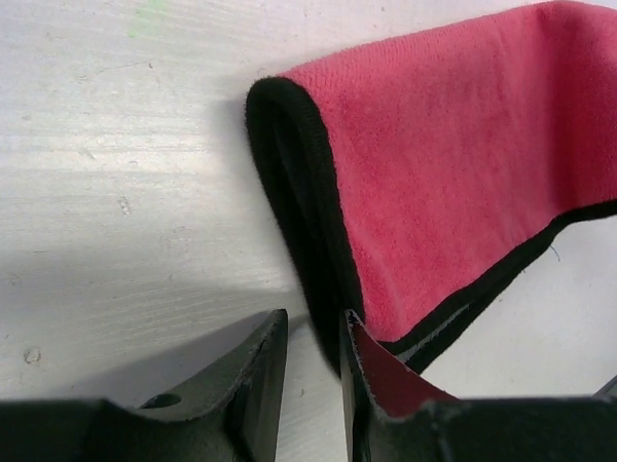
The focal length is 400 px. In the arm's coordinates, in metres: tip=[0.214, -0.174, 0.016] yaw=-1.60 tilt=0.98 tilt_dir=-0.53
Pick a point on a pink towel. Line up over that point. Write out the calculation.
Pink towel: at (426, 159)
Going straight down, the gripper lands at: (299, 311)
Offset right in the picture ≈ 0.065 m
Offset up in the picture ≈ 0.066 m
Picture right, in the arm's axes = (cos(yaw), sin(yaw)) = (cos(-1.60), sin(-1.60)) = (-0.029, -1.000)
Picture up, in the arm's axes = (-sin(yaw), cos(yaw)) = (1.000, -0.029)
Move = offset right × picture right + offset up × picture up = 0.065 × (-0.029, -1.000) + 0.066 × (1.000, -0.029) = (0.064, -0.067) m
New position = tip + move = (0.214, -0.174) + (0.064, -0.067) = (0.278, -0.241) m
Length of the move = √(0.064² + (-0.067)²) = 0.093 m
Lined up before moving (within 0.02 m)? 0.093 ≥ 0.02, so no
